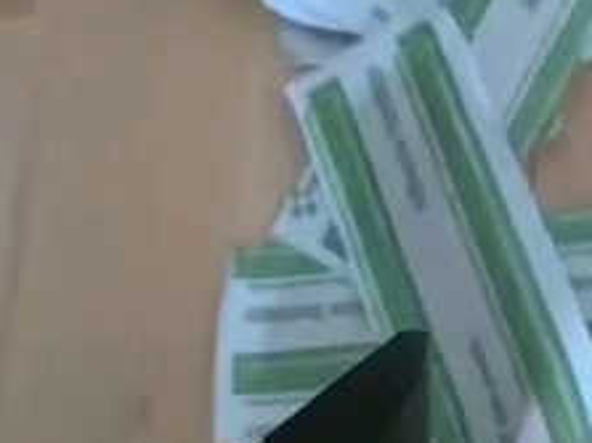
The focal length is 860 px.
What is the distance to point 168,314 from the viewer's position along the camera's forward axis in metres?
0.16

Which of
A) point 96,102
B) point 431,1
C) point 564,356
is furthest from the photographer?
point 96,102

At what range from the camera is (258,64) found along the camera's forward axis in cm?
16.9

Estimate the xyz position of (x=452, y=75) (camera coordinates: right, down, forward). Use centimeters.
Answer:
(2.8, -2.6, 14.9)

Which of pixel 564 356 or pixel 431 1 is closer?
pixel 564 356

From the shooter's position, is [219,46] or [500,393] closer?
[500,393]

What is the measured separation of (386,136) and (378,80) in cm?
1.1

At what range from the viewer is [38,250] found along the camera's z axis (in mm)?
173

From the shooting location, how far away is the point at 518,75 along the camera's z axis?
0.15 metres

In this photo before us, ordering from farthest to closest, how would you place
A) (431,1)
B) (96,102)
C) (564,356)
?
(96,102) > (431,1) > (564,356)

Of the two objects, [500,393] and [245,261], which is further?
[245,261]

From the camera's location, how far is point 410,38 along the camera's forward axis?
0.15 m

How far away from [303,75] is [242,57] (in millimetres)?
14

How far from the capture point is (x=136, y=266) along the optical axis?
16.5 cm

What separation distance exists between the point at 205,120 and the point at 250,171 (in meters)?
0.01

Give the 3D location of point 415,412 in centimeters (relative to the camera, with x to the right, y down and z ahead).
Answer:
(1.2, 2.0, 8.8)

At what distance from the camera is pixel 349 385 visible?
0.289 ft

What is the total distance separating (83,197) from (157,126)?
19 millimetres

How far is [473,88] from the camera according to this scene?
0.484 ft

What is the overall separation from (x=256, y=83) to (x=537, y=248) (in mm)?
64

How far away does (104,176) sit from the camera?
173mm

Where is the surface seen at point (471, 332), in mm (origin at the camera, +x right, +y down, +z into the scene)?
(29, 18, 138)
